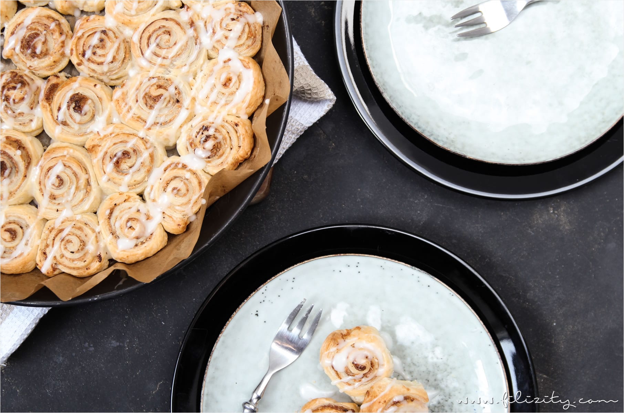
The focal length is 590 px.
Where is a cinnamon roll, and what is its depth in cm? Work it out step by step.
Location: (123, 159)
Opposite edges: (85, 146), (156, 167)
Size in pixels = √((156 - 85)² + (167 - 146)²) = 74 px
Physical size ≈ 4.9 cm
Depth = focal length · physical size / size in pixels = 590 · 4.9 / 74 = 39.1 cm
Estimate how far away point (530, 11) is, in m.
0.437
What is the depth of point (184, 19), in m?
0.394
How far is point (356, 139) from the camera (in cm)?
46.0
